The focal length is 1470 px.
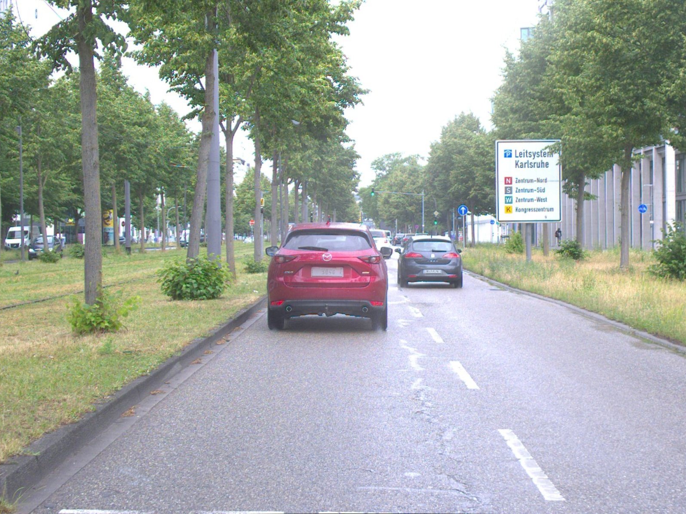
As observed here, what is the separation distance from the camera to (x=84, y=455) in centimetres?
975

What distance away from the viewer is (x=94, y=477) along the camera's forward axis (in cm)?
887

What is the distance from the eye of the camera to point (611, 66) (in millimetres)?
39436

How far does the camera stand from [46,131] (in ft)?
222

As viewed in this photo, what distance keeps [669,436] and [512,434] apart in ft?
3.87

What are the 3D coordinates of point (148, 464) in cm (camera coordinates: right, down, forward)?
(-127, 134, 960)

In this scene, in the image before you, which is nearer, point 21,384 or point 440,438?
point 440,438

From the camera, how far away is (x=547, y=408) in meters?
12.8

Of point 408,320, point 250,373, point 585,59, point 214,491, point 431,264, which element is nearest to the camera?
point 214,491

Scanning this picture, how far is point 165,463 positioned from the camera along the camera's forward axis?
31.4 feet

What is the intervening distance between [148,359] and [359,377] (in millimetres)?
2173

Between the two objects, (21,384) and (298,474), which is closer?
(298,474)

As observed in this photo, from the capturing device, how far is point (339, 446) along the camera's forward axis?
10453mm

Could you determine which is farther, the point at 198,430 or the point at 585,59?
the point at 585,59

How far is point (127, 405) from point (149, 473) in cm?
248

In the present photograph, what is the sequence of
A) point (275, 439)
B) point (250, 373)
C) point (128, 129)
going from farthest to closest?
point (128, 129) → point (250, 373) → point (275, 439)

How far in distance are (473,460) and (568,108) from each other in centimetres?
4805

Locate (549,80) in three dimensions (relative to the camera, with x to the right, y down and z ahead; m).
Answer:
(8.25, -7.01, 58.50)

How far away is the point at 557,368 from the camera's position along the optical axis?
16.5 m

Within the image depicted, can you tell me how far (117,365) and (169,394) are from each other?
1.17m

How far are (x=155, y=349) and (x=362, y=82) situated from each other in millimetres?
42383

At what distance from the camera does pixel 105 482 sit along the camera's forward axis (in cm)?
880

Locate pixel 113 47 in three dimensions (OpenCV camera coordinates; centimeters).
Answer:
(-277, -251, 1776)
